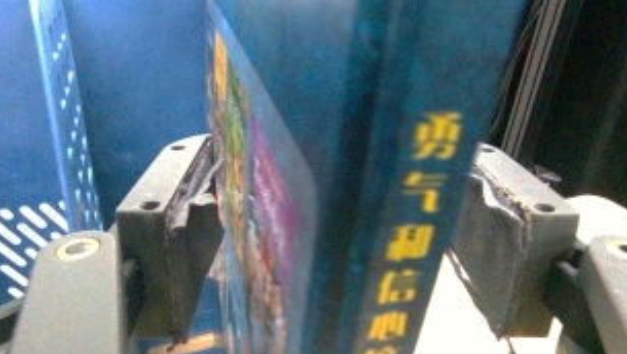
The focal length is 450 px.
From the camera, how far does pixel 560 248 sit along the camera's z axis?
0.259ft

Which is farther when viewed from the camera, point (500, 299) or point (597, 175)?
point (597, 175)

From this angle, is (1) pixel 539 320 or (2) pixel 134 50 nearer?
(1) pixel 539 320

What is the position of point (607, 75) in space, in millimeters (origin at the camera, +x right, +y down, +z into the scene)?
(879, -305, 1355)

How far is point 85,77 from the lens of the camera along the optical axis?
9.61 inches

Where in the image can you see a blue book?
(348,85)

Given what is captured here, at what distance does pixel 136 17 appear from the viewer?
0.784 feet

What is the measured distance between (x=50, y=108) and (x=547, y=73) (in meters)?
1.546

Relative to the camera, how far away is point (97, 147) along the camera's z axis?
0.870 ft

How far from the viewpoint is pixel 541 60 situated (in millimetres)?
1420

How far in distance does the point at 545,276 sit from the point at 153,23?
0.232 meters

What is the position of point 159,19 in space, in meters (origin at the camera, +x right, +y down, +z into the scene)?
(-0.085, -0.087, 0.243)

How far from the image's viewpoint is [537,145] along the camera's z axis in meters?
1.594

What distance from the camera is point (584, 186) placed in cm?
151.4

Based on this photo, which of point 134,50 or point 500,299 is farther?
point 134,50

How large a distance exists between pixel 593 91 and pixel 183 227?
161.9cm

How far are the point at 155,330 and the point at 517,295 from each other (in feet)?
0.218

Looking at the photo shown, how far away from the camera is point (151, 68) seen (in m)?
0.254
